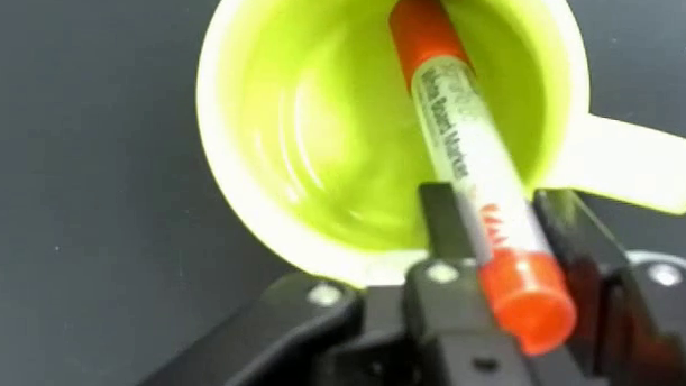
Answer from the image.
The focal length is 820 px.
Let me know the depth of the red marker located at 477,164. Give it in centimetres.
~16.4 centimetres.

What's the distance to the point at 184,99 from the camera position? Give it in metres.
~0.283 metres.

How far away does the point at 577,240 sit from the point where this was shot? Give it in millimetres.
~145 millimetres.

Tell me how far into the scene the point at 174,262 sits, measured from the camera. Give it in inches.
~11.3 inches.

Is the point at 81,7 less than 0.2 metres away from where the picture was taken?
No.

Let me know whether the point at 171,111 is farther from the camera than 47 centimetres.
No.

